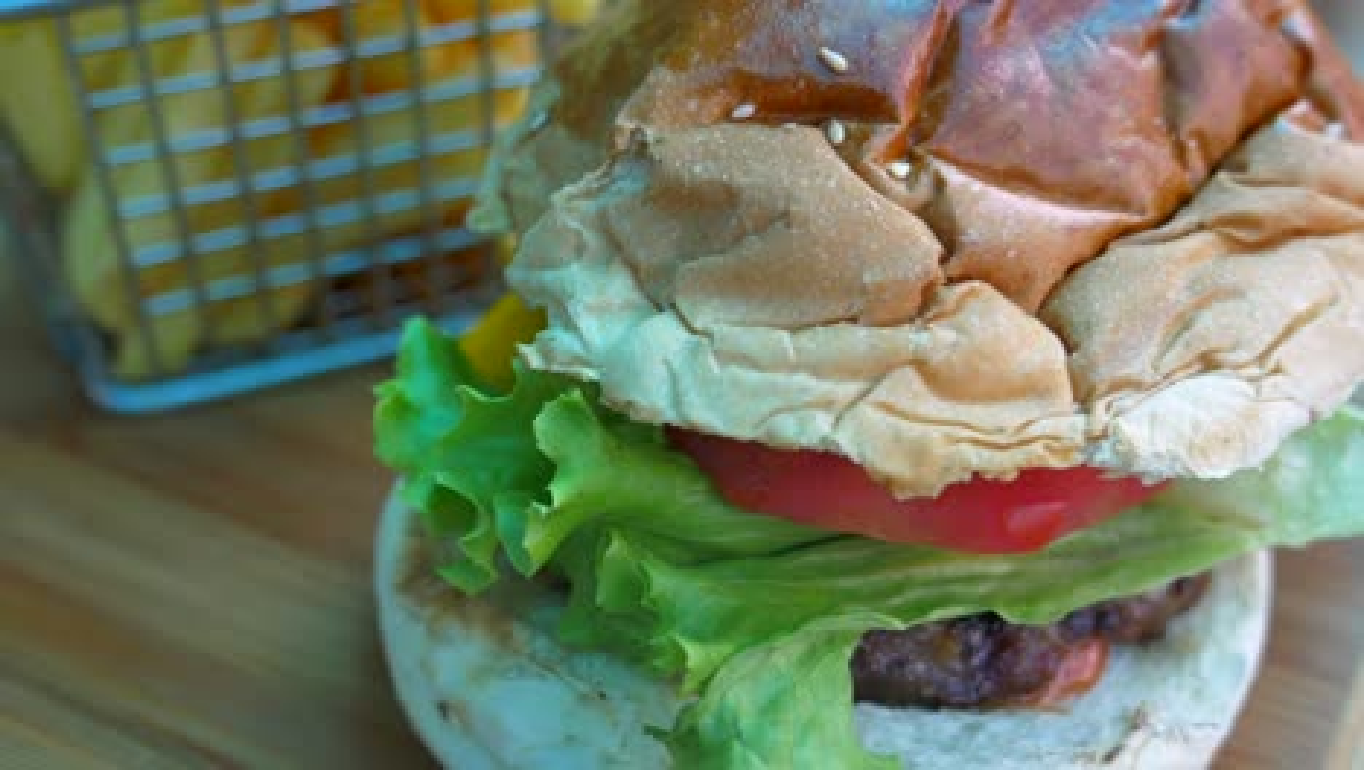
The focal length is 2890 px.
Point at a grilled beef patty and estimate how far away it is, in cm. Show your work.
Position in the image: (1004, 651)
Opposite edges: (855, 686), (1202, 593)
Span in the image = √((1202 - 855)² + (686 - 593)²) = 359 px
True span ≈ 4.3 cm
Depth = focal length × true span / span in the image = 2890 × 4.3 / 359 = 34.6 cm
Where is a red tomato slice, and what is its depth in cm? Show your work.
Position in the image: (913, 517)
Opposite edges: (668, 436), (1152, 494)
Span in the image = √((1152 - 668)² + (494 - 436)²) = 487 px
True span ≈ 5.5 cm
Depth = focal length × true span / span in the image = 2890 × 5.5 / 487 = 32.6 cm
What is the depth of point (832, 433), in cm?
31.0
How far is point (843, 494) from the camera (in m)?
0.33
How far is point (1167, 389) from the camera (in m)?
0.32
